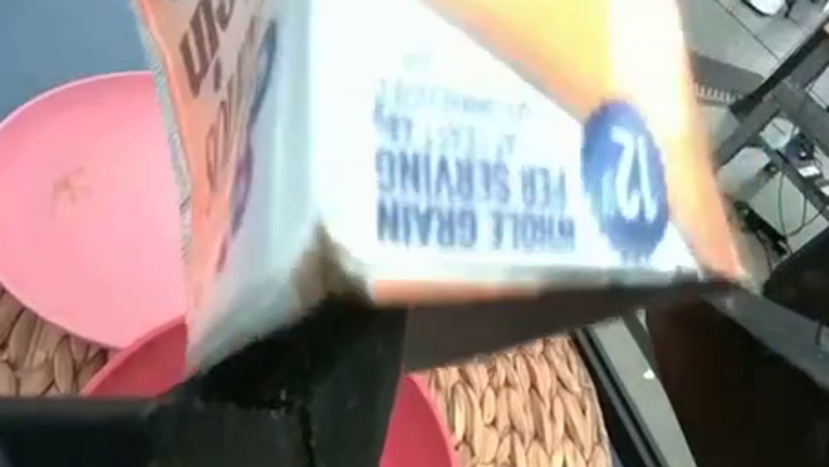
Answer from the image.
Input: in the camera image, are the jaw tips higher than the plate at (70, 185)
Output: No.
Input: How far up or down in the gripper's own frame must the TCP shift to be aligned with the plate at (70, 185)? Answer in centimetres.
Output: It's 6.1 centimetres down in the gripper's frame.
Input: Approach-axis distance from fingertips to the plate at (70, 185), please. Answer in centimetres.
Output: About 19.6 centimetres, forward only.
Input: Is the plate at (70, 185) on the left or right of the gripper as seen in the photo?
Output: Pretty sure it's left.
